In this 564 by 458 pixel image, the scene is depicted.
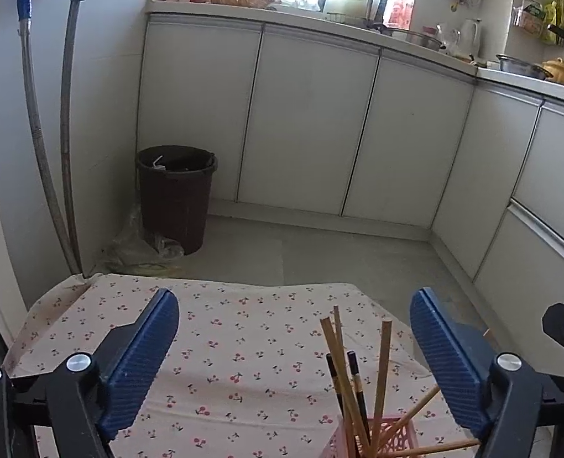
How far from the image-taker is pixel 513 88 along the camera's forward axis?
0.842m

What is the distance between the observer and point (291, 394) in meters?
0.409

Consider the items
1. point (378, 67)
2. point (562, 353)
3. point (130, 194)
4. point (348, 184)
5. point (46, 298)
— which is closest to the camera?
point (46, 298)

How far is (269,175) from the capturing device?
1.231 m

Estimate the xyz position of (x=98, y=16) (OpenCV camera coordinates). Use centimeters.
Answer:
(-46.6, -51.4, 63.3)

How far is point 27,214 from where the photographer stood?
52.0cm

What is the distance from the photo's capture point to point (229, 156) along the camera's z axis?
3.898 feet

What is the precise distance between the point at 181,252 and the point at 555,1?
1935 mm

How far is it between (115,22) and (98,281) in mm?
696

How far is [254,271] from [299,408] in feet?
2.309

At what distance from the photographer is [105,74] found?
2.545 feet

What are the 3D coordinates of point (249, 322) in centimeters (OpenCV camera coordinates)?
(-5.1, 14.5, 51.6)

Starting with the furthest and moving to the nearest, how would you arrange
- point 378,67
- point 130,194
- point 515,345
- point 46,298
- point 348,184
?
point 348,184 > point 130,194 > point 378,67 > point 515,345 > point 46,298

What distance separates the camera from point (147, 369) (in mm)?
85

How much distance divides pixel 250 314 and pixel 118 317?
20.9 cm

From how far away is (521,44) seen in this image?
1138 millimetres

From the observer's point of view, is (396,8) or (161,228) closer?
(161,228)

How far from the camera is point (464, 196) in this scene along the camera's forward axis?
1130mm

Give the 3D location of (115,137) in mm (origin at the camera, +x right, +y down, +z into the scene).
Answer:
(-523, -277, 946)

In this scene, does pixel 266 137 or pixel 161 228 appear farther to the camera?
pixel 266 137

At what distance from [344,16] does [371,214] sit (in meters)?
0.897

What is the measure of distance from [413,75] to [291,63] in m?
0.437

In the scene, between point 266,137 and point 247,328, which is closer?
point 247,328
